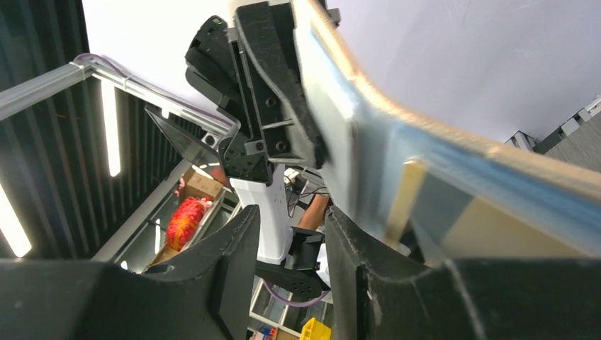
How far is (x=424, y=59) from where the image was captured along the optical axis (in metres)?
0.544

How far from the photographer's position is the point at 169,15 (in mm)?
605

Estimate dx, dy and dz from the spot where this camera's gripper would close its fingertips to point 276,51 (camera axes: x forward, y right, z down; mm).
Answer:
(33, -9, -91)

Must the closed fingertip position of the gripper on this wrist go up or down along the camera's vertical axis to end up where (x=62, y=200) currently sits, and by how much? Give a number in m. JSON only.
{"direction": "down", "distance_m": 0.218}

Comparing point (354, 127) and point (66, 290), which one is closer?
point (66, 290)

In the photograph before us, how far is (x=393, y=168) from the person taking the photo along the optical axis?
10.2cm

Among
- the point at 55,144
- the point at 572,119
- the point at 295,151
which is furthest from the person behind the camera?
the point at 55,144

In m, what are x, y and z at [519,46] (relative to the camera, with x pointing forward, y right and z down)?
(0.493, 0.363, -0.207)

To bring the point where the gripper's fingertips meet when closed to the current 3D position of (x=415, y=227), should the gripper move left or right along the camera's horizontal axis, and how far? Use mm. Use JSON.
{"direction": "right", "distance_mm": 47}

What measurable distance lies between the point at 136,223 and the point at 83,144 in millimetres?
1694

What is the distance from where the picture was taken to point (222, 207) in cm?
451.9

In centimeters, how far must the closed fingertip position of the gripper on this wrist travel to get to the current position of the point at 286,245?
33.0

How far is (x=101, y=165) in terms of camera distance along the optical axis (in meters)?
3.045

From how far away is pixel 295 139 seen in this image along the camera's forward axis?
0.186 m

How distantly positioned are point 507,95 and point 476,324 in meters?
0.649

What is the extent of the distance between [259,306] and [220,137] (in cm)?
337.6

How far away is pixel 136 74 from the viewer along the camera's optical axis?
0.729 meters

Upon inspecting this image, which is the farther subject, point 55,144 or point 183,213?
point 183,213

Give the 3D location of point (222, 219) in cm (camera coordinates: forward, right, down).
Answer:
(444.5, -107.0, 65.9)

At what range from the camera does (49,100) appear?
2132mm

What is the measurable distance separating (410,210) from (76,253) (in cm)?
410.8

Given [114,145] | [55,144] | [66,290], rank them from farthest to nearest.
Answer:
[114,145], [55,144], [66,290]

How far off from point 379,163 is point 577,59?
59.1 centimetres

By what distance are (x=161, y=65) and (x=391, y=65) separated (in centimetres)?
49.9

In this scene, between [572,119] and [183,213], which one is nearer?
[572,119]

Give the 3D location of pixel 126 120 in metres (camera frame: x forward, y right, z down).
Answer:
(3.118, -1.743, -0.543)

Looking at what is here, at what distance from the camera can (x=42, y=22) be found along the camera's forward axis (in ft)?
5.972
